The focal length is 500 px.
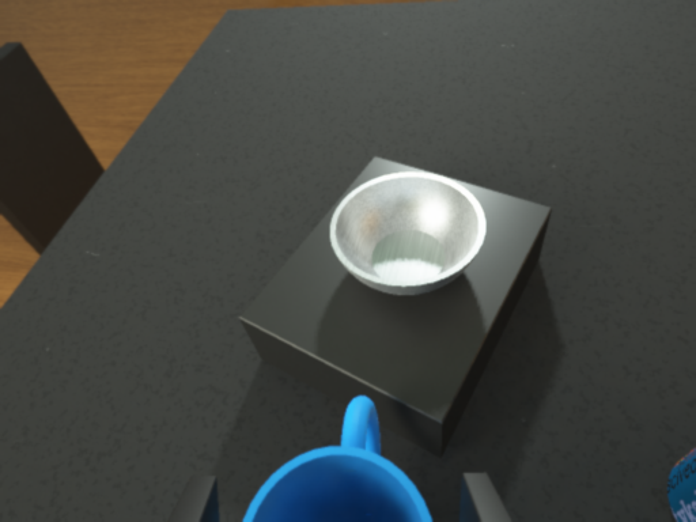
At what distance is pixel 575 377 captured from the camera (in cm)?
29.7

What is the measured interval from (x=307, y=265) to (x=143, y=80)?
217.7 centimetres

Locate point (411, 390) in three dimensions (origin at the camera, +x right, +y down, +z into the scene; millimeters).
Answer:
(32, 65, 250)

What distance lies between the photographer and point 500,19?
57.9cm

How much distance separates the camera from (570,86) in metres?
0.480

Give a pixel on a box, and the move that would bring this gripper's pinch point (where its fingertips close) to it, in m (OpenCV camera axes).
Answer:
(398, 333), offset (0.030, -0.038, 0.113)

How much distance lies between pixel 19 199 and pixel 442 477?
1421mm

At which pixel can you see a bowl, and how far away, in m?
(408, 233), 0.312 m

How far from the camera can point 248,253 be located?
1.301 feet

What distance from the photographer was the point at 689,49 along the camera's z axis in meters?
0.492

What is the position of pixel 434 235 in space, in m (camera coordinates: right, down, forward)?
(0.053, -0.016, 0.307)

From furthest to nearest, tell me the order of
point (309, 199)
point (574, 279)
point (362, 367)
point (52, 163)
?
point (52, 163) > point (309, 199) > point (574, 279) > point (362, 367)

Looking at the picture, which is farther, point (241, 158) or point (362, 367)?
point (241, 158)

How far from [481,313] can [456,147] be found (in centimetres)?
21.7

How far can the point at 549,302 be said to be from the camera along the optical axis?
33.2cm

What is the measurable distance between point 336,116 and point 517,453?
1.162 ft

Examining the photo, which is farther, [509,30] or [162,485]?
[509,30]

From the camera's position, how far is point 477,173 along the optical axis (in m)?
0.420

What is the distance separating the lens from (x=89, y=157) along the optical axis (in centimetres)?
153.9
